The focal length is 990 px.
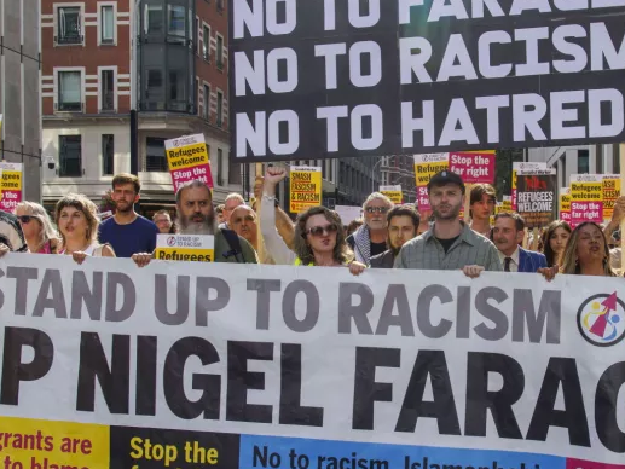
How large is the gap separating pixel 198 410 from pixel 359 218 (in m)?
8.09

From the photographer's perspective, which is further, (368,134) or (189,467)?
(368,134)

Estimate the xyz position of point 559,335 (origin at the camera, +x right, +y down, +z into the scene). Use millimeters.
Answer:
(1230, 504, 4929)

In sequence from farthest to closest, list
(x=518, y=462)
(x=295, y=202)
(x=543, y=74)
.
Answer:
(x=295, y=202), (x=543, y=74), (x=518, y=462)

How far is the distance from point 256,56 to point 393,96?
95cm

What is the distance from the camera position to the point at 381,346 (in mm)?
5109

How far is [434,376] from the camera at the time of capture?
503cm

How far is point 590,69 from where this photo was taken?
19.6 ft

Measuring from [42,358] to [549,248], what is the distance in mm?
4241

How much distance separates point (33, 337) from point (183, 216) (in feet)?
4.41

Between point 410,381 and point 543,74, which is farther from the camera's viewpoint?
point 543,74

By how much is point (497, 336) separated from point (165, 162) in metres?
41.5

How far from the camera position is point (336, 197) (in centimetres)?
7828

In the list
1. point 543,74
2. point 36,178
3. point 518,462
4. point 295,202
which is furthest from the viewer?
point 36,178

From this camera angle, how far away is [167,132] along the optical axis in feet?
152

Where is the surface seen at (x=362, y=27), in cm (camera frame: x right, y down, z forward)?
(32, -133, 641)

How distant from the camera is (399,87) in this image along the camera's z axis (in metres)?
6.31

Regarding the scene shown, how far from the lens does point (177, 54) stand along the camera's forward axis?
47142 millimetres

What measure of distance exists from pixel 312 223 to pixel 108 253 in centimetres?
160

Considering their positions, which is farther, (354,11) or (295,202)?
(295,202)

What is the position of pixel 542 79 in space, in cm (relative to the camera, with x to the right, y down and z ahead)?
(140, -94, 605)

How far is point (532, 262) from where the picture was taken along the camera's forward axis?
7215 mm

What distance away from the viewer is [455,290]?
508 centimetres
